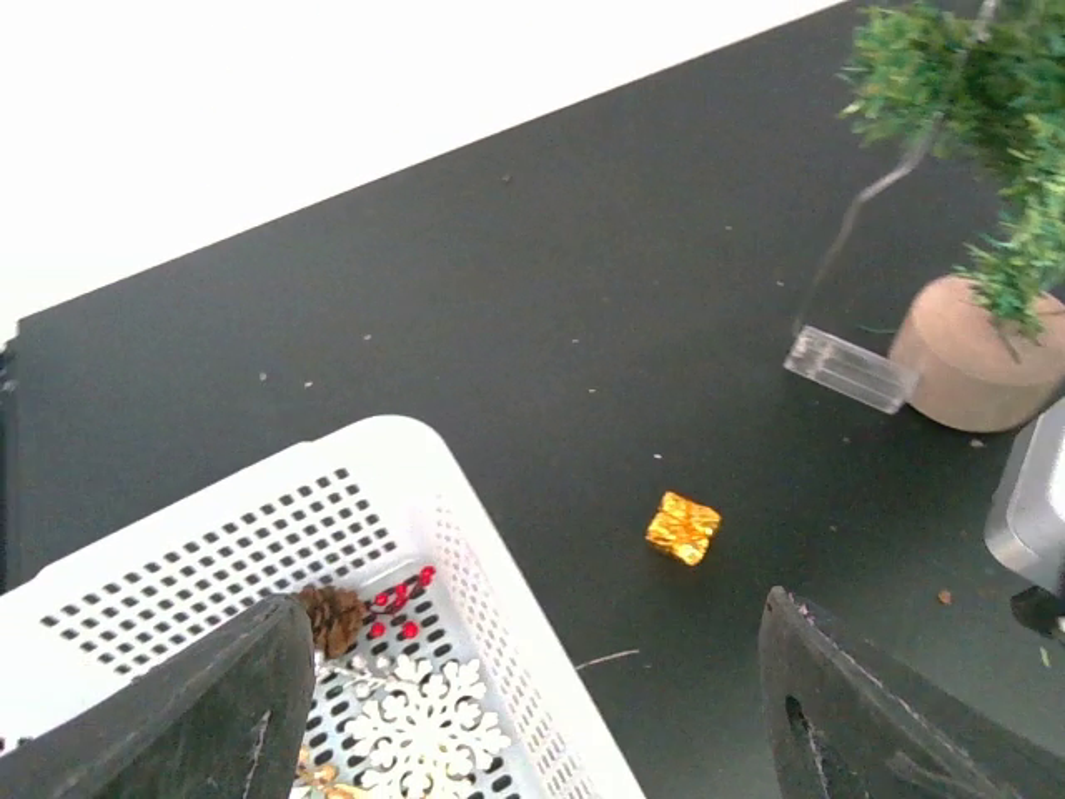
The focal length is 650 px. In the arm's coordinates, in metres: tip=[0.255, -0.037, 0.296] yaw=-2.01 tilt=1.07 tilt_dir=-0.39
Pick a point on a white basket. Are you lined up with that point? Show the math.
White basket: pixel (353, 508)
Where the gripper would land, going straight down: (587, 773)
Gap right in the picture ≈ -0.126 m
Gap up in the picture ≈ 0.133 m
Picture right, in the arm's axes = (cos(yaw), sin(yaw)) = (cos(-2.01), sin(-2.01)) = (-0.425, -0.905)
Picture up, in the arm's axes = (-sin(yaw), cos(yaw)) = (0.905, -0.425)
Move = gap right * picture right + gap up * picture up = -0.126 * (-0.425, -0.905) + 0.133 * (0.905, -0.425) = (0.174, 0.058) m
New position = tip + move = (0.255, -0.037) + (0.174, 0.058) = (0.429, 0.021) m
Distance to move = sqrt(0.174^2 + 0.058^2) = 0.183 m
Lined up (within 0.02 m)? 0.183 >= 0.02, so no
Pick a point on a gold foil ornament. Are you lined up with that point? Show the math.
Gold foil ornament: pixel (683, 528)
Where the gripper would land, going straight down: (587, 773)
Gap right in the picture ≈ 0.057 m
Gap up in the picture ≈ 0.128 m
Picture right, in the arm's axes = (cos(yaw), sin(yaw)) = (cos(-2.01), sin(-2.01)) = (-0.425, -0.905)
Picture up, in the arm's axes = (-sin(yaw), cos(yaw)) = (0.905, -0.425)
Move = gap right * picture right + gap up * picture up = 0.057 * (-0.425, -0.905) + 0.128 * (0.905, -0.425) = (0.092, -0.106) m
New position = tip + move = (0.255, -0.037) + (0.092, -0.106) = (0.347, -0.143) m
Distance to move = sqrt(0.092^2 + (-0.106)^2) = 0.140 m
Lined up (within 0.02 m)? 0.140 >= 0.02, so no
